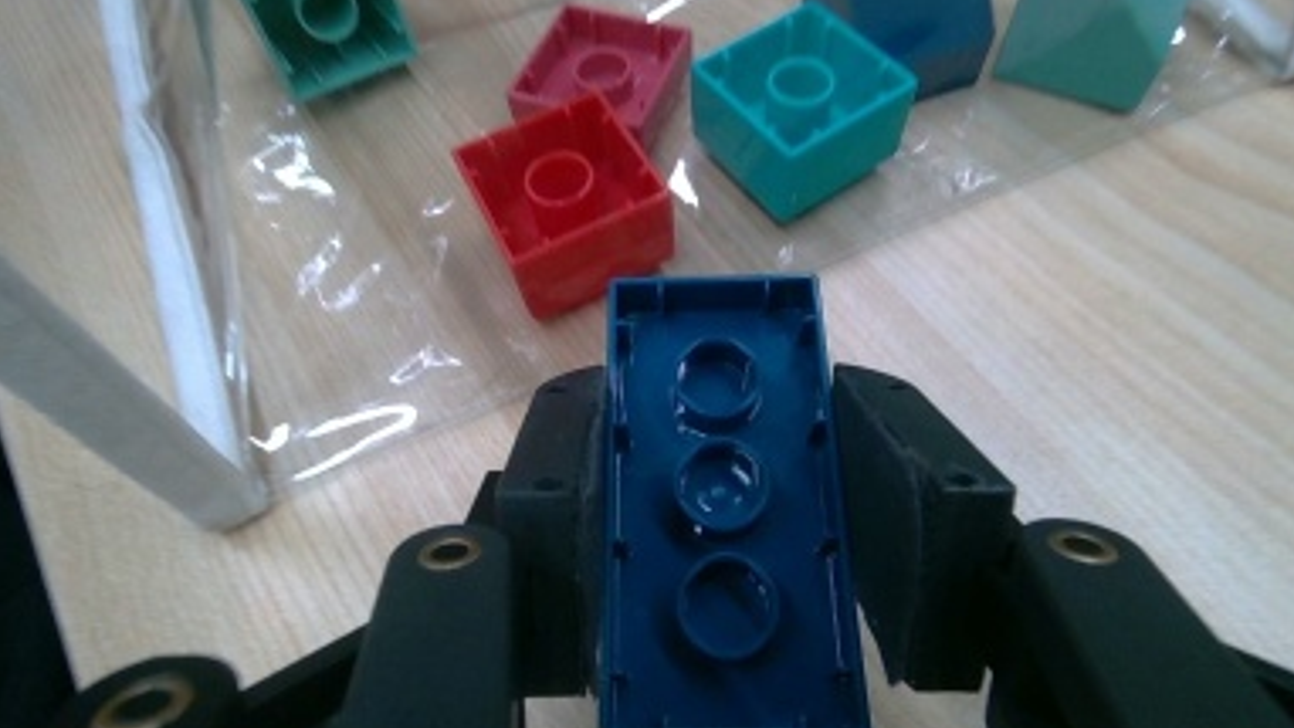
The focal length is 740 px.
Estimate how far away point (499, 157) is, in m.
0.141
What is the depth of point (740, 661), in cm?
8.0
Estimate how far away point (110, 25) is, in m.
0.197
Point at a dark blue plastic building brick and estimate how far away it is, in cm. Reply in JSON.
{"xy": [702, 523], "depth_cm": 8.6}
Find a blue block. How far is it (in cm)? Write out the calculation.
Location: (804, 93)
Opposite edges: (716, 159), (882, 55)
Apparent size = √((882 − 716)² + (159 − 55)²) = 196 px
True size ≈ 3.7 cm
Distance from the camera = focal length × true size ÷ apparent size = 740 × 3.7 ÷ 196 = 14.0 cm
